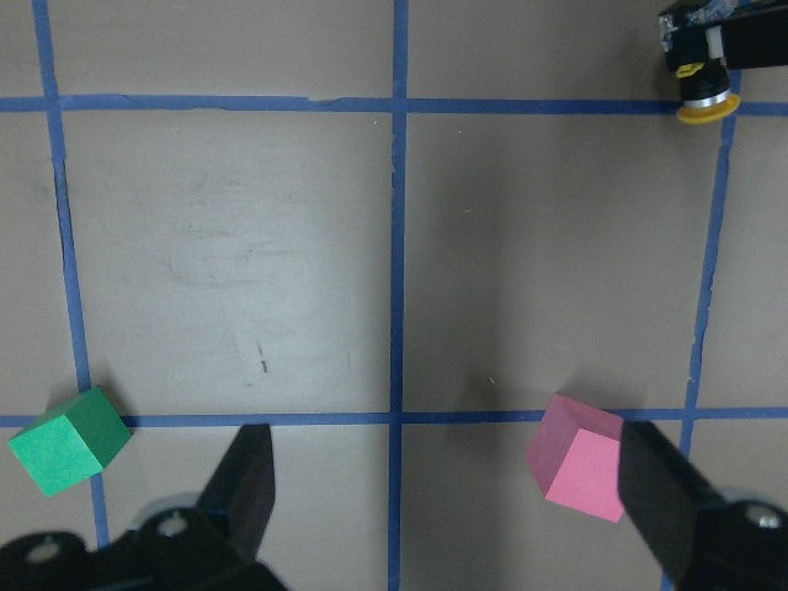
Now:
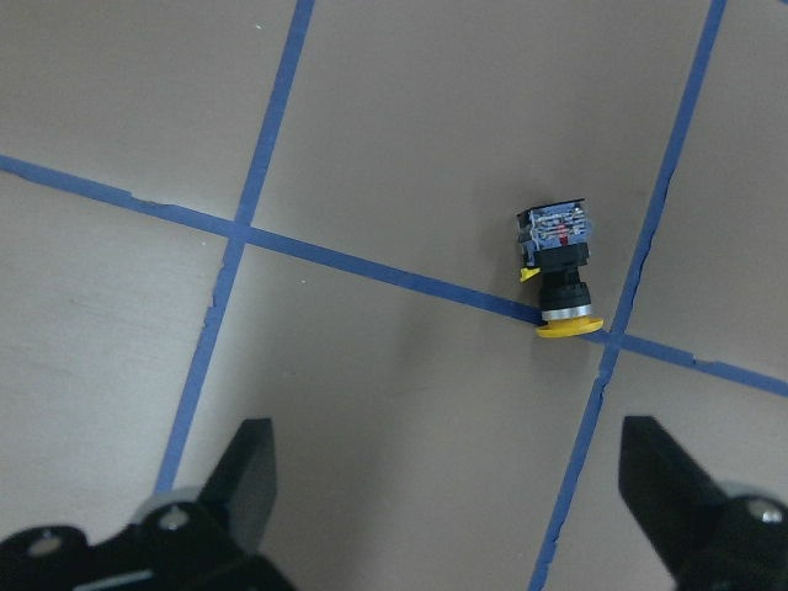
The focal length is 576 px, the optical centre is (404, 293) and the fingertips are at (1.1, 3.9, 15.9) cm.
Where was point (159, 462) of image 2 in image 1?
[388, 303]
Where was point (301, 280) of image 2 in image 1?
[458, 131]
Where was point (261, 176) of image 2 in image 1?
[404, 52]
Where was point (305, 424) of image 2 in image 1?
[489, 246]
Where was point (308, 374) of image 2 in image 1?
[482, 207]
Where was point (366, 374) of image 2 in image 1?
[528, 195]
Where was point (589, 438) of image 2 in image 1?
[723, 198]
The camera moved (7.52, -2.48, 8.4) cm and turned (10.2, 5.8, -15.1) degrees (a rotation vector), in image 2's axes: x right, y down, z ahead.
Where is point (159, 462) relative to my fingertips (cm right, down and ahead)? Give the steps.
Same point in image 1: (388, 303)
Lens distortion: small
Corrected for the turn = (388, 303) rotated by (-10.2, -5.8, 15.1) degrees = (313, 394)
Parallax in x = 313 - 159 = 154 px
Pixels from centre = 313 - 404 = -91 px
Depth = (focal length * move right - pixels from centre * move ahead) / parallax = (576 * 7.52 - (-91) * 8.4) / 154 = (4331.52 - (-764.4)) / 154 = 5095.92 / 154 = 33.1 cm
Right of the camera = (x - centre x) * depth / focal length = (159 - 404) * 33.1 / 576 = -14.1 cm
Down from the camera = (y - centre y) * depth / focal length = (462 - 293) * 33.1 / 576 = 9.7 cm
From the fingertips = (right, down, depth) - fingertips = (-14.1, 9.7, 33.1) - (1.1, 3.9, 15.9) = (-15.2, 5.8, 17.2) cm
If I closed now, would that point be between the fingertips? no
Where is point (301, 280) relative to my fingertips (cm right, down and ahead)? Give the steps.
Same point in image 1: (458, 131)
Lens distortion: small
Corrected for the turn = (458, 131) rotated by (-10.2, -5.8, 15.1) degrees = (425, 248)
Parallax in x = 425 - 301 = 124 px
Pixels from centre = 425 - 404 = 21 px
Depth = (focal length * move right - pixels from centre * move ahead) / parallax = (576 * 7.52 - 21 * 8.4) / 124 = (4331.52 - 176.4) / 124 = 4155.12 / 124 = 33.5 cm
Right of the camera = (x - centre x) * depth / focal length = (301 - 404) * 33.5 / 576 = -6.0 cm
Down from the camera = (y - centre y) * depth / focal length = (280 - 293) * 33.5 / 576 = -0.8 cm
From the fingertips = (right, down, depth) - fingertips = (-6.0, -0.8, 33.5) - (1.1, 3.9, 15.9) = (-7.1, -4.7, 17.6) cm
If I closed now, would that point be between the fingertips? no
